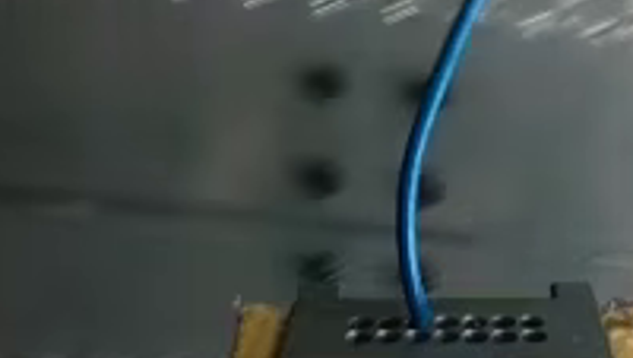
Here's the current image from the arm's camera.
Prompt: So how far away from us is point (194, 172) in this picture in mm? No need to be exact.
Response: about 304 mm

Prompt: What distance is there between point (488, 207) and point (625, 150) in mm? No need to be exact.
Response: about 46 mm

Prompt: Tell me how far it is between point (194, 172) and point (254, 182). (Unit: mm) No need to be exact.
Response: about 19 mm

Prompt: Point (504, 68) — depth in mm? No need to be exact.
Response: about 286 mm

